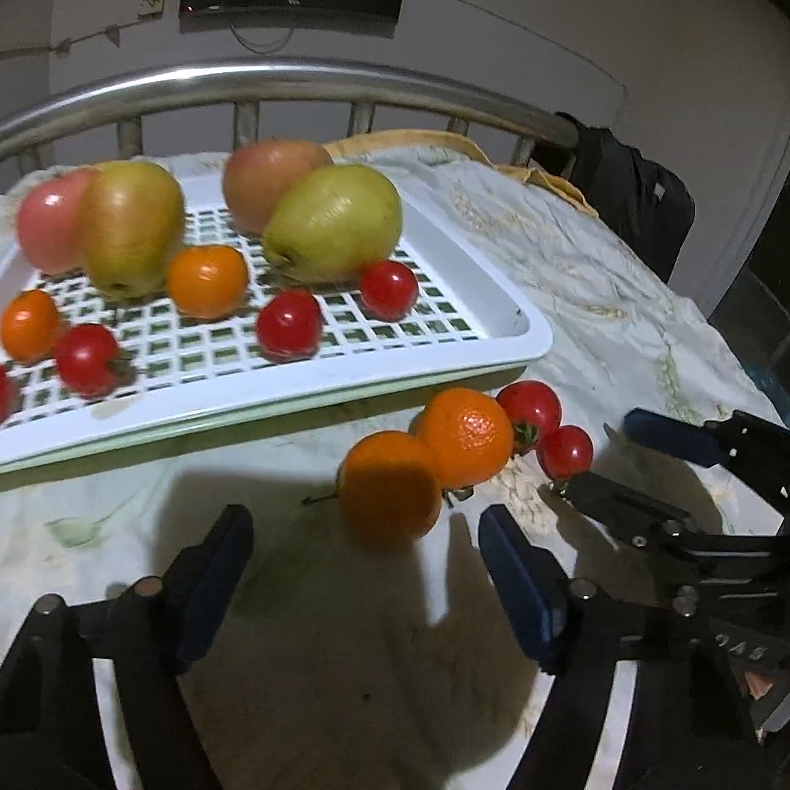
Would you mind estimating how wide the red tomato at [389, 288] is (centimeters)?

Roughly 3.1 cm.

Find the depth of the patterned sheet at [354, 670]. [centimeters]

Looks like 10.0 cm.

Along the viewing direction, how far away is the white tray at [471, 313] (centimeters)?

The white tray at [471, 313] sits about 21.7 cm away.

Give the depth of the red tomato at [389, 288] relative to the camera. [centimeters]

18.2 cm.

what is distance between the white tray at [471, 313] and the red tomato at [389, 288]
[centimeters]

Looks like 6.3 cm.

